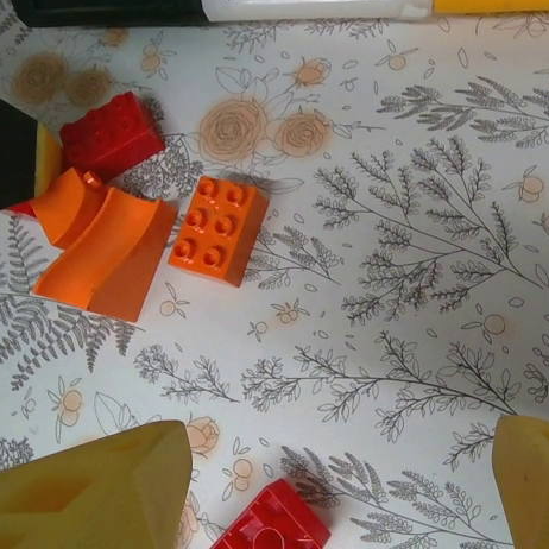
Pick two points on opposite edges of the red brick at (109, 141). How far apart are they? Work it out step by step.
Actual size ~ 3.7 cm
Endpoints: (91, 109), (125, 170)
Size in the image = sqrt((125 - 91)**2 + (170 - 109)**2) = 70 px
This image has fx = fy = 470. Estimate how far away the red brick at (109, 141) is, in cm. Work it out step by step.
Depth = focal length * actual size / size in the image = 470 * 3.7 / 70 = 24.8 cm
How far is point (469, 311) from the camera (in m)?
0.210
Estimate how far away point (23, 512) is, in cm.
6.4
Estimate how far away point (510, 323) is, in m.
0.205
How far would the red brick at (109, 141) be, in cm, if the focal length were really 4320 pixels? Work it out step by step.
Depth = focal length * actual size / size in the image = 4320 * 3.7 / 70 = 228.3 cm
